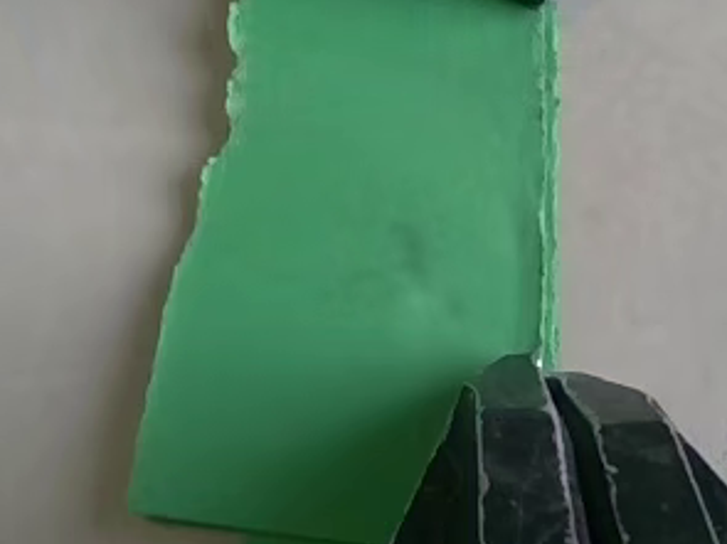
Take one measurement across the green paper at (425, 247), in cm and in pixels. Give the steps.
Physical size ≈ 4.1 cm
Opposite edges: (201, 197), (554, 277)
Size in the image = √((554 - 201)² + (277 - 197)²) = 362 px
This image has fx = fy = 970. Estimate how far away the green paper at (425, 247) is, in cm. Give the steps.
Depth = focal length · physical size / size in the image = 970 · 4.1 / 362 = 11.0 cm
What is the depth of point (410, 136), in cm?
11.7
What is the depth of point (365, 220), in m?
0.112
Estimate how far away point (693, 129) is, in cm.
12.5
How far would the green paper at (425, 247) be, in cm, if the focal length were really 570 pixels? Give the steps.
Depth = focal length · physical size / size in the image = 570 · 4.1 / 362 = 6.5 cm
